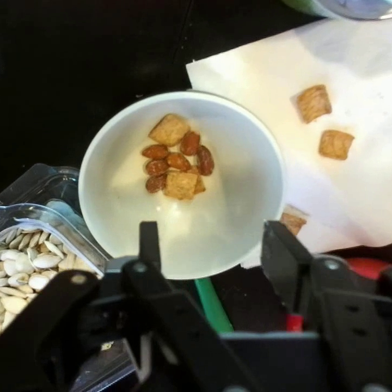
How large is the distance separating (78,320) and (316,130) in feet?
0.722

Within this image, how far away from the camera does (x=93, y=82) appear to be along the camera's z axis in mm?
254

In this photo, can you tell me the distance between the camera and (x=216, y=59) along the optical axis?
252mm

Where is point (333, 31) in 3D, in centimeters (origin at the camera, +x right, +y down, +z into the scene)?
(8.0, -9.8, 25.3)

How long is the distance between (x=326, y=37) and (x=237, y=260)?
0.144 metres

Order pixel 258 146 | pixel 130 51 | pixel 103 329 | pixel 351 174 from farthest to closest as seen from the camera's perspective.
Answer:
pixel 351 174, pixel 130 51, pixel 258 146, pixel 103 329

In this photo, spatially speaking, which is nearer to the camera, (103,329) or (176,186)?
(103,329)

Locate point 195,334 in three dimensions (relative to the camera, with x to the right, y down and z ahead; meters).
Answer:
(0.000, 0.030, 0.088)

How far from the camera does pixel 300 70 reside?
0.260 m

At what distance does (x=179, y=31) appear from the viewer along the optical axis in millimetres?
246

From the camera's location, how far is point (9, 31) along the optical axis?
9.29 inches

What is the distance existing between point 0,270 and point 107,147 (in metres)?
0.124

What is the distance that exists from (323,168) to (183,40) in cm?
12.9

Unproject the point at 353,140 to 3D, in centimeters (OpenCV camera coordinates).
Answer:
(10.3, -3.7, 28.3)

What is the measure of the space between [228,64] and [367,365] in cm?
20.8

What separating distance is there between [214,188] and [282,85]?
0.078 metres

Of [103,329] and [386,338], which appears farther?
[103,329]

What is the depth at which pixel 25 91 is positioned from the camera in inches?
9.90

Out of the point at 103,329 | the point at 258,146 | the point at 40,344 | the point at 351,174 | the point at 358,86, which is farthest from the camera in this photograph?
the point at 351,174

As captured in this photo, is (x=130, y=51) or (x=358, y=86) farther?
(x=358, y=86)

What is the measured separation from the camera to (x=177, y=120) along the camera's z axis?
9.48 inches

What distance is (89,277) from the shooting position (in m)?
0.114

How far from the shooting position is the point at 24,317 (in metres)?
0.094
